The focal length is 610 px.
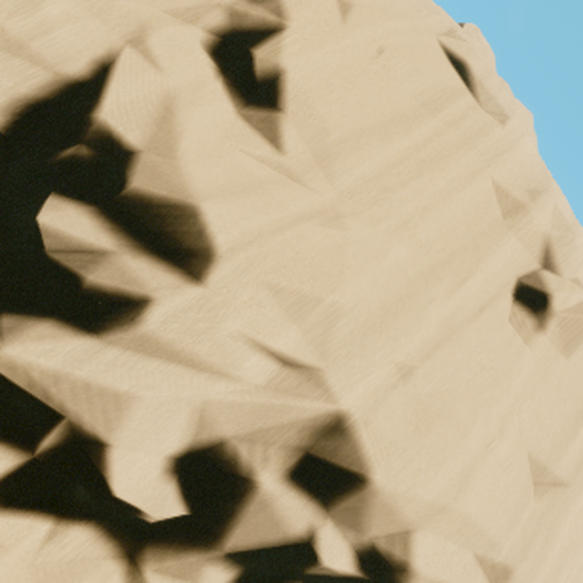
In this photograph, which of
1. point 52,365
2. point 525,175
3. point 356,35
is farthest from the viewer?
point 525,175

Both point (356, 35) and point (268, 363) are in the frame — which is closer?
point (268, 363)

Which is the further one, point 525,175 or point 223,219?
point 525,175

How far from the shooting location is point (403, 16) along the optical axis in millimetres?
10063

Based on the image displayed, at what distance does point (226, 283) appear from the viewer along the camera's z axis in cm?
622

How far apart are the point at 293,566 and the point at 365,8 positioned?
7.75 meters

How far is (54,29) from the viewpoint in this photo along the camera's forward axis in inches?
279

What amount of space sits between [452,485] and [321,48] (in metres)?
5.98

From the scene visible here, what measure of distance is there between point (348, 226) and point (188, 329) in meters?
2.62

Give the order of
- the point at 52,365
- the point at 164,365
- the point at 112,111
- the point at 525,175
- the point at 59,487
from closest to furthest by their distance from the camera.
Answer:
1. the point at 52,365
2. the point at 164,365
3. the point at 59,487
4. the point at 112,111
5. the point at 525,175

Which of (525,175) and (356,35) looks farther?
(525,175)

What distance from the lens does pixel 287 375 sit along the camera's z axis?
6543 millimetres

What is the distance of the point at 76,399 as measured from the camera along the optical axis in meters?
5.81

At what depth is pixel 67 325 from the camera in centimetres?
588

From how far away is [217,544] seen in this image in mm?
6678

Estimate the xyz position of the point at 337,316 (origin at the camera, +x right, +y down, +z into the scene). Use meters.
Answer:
(0.50, 0.26, 6.67)

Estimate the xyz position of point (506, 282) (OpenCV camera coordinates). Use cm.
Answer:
(346, -17, 979)

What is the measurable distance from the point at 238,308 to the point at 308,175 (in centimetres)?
246

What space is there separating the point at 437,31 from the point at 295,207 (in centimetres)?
595

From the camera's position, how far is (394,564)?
696 cm

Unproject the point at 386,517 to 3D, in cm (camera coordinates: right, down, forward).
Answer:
(104, 246, 671)

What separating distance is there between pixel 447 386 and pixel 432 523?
1.67 m

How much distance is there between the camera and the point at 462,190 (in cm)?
953
